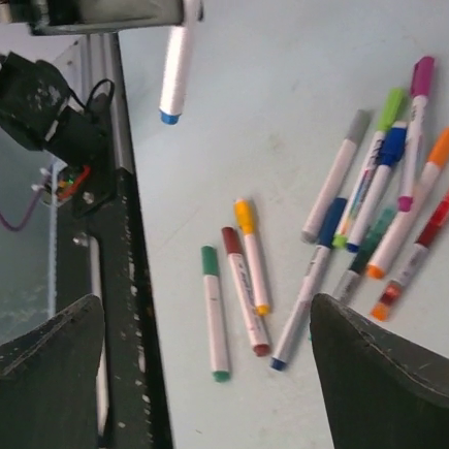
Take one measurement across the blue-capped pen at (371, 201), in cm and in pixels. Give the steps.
True size ≈ 11.0 cm
Edge pixels: (351, 252), (403, 122)
Size in pixels = √((403 − 351)² + (252 − 122)²) = 140 px
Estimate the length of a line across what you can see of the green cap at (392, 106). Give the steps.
True size ≈ 3.8 cm
Edge pixels: (383, 130), (400, 88)
Size in pixels = √((400 − 383)² + (130 − 88)²) = 45 px
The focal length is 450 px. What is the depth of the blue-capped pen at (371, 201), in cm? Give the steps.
Distance from the camera = focal length × true size / size in pixels = 450 × 11.0 / 140 = 35.4 cm
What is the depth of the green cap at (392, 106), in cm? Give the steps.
Distance from the camera = focal length × true size / size in pixels = 450 × 3.8 / 45 = 38.0 cm
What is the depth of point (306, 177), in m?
0.39
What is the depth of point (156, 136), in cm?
53.8
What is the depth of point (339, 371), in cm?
11.4
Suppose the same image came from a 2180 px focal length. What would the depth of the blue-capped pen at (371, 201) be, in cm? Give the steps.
Distance from the camera = focal length × true size / size in pixels = 2180 × 11.0 / 140 = 171.3 cm
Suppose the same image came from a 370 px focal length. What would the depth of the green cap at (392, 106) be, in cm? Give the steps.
Distance from the camera = focal length × true size / size in pixels = 370 × 3.8 / 45 = 31.2 cm
